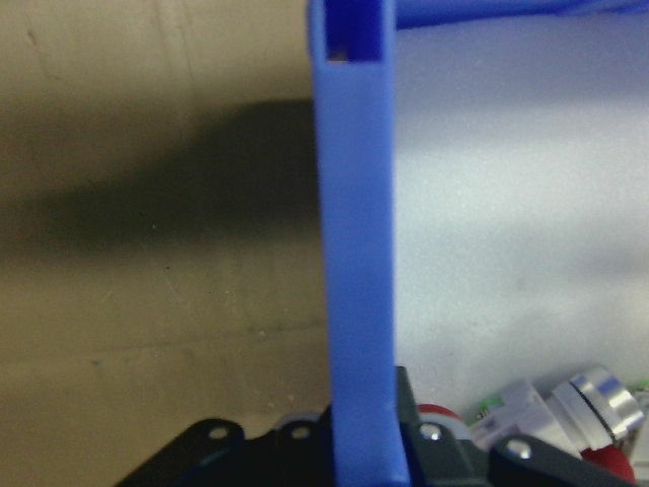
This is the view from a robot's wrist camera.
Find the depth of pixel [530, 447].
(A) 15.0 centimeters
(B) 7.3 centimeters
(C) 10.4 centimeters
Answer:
(C) 10.4 centimeters
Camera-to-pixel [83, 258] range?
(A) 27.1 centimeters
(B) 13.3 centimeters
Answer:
(A) 27.1 centimeters
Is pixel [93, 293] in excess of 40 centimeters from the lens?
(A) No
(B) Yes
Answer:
(A) No
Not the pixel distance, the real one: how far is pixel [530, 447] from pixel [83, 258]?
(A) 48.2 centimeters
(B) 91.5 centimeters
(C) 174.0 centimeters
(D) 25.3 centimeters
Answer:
(D) 25.3 centimeters
